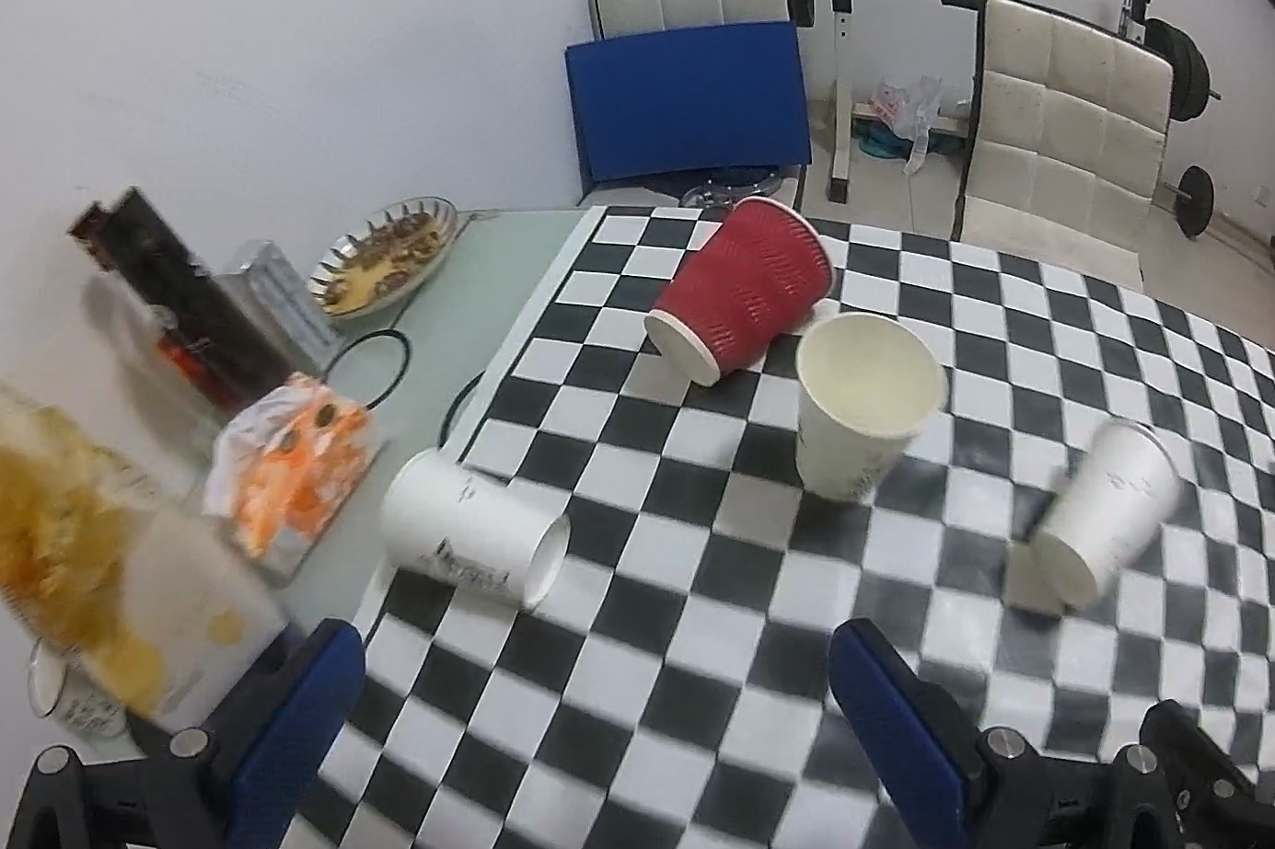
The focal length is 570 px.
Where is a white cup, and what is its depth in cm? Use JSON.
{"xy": [475, 526], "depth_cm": 28.6}
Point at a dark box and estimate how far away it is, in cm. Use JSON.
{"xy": [176, 292], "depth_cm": 31.2}
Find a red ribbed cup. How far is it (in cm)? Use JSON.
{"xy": [742, 287], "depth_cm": 32.4}
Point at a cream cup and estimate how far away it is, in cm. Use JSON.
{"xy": [862, 404], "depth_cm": 25.2}
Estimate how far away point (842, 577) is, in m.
0.281
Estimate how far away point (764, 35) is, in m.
0.785
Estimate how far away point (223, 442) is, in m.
0.332
